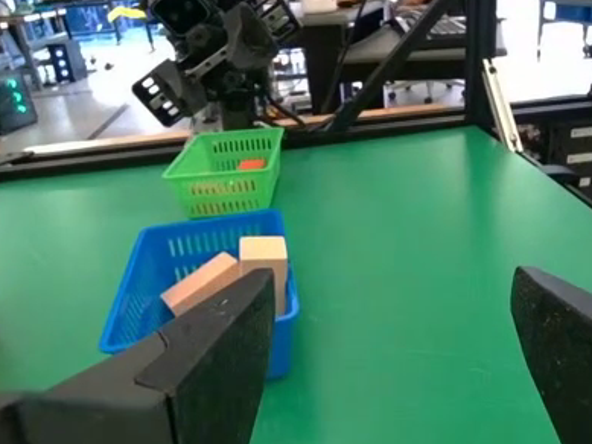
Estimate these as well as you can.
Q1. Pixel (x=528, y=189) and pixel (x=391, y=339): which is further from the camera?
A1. pixel (x=528, y=189)

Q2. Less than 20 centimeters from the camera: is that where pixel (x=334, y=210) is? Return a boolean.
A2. false

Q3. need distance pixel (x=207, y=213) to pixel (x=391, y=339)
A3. roughly 27.7 centimeters

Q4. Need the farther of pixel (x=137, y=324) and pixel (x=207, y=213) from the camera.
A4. pixel (x=207, y=213)

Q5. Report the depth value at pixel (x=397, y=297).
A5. roughly 37.9 centimeters

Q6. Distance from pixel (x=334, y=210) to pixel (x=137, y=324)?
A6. roughly 24.9 centimeters

